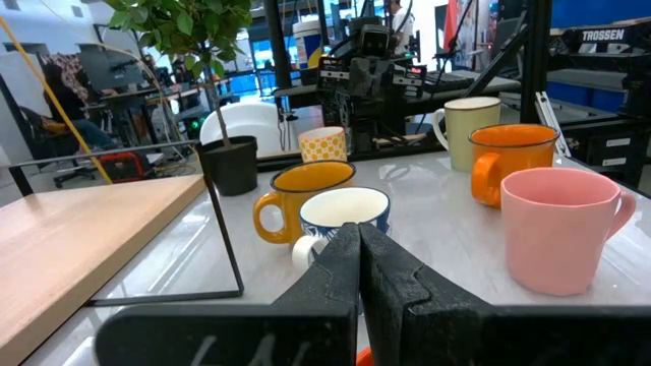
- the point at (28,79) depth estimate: 3.622 m
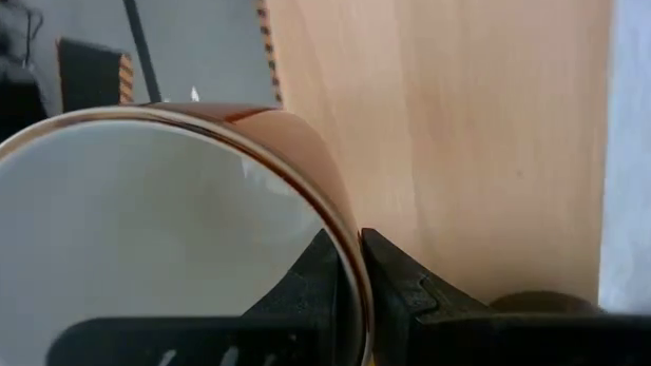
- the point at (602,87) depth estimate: 0.181 m
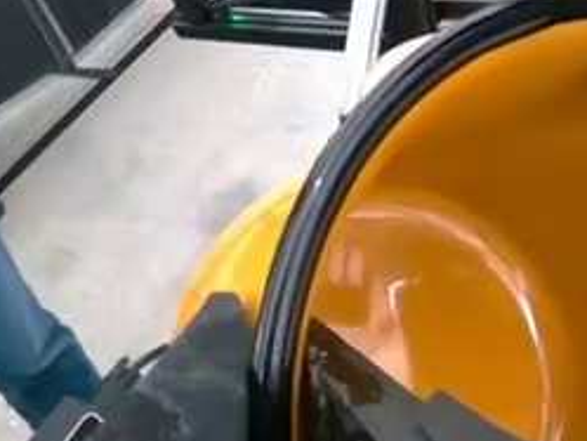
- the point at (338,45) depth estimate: 0.737 m
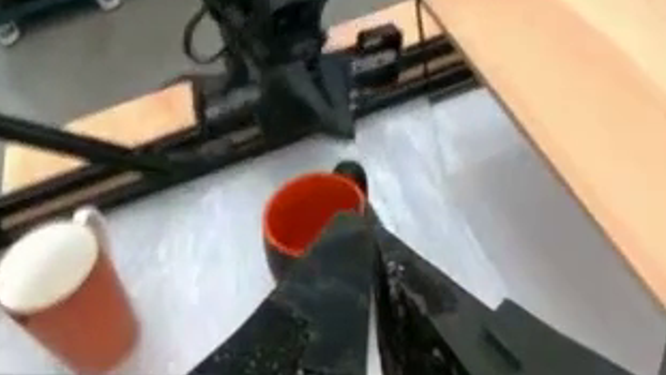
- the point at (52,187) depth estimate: 0.792 m
